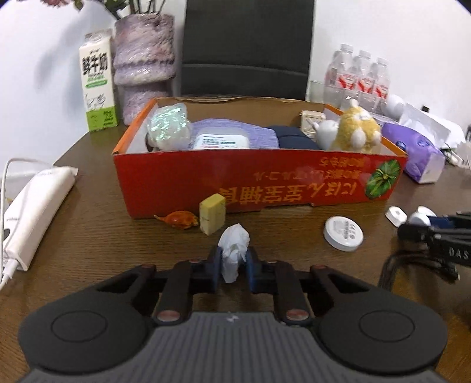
0.009 m: is the yellow block at x=211, y=208 wider than that? (yes/no)
Answer: Yes.
how far apart the yellow block at x=211, y=208 and the red cardboard box at x=161, y=184
Answer: 0.048 m.
Compute the real length of the yellow block at x=211, y=208.
Answer: 0.034 m.
From the camera, how far is the yellow block at x=211, y=208?
Answer: 0.175 m.
